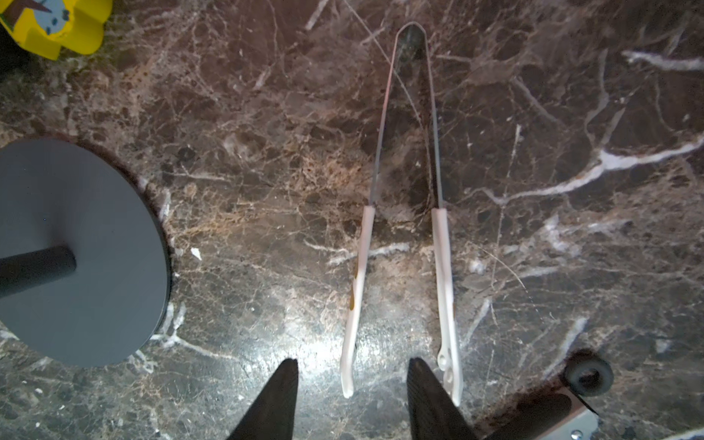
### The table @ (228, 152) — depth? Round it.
15 cm

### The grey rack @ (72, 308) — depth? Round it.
16 cm

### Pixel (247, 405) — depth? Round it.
17 cm

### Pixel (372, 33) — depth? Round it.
13 cm

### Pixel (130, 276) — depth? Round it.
16 cm

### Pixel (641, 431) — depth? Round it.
15 cm

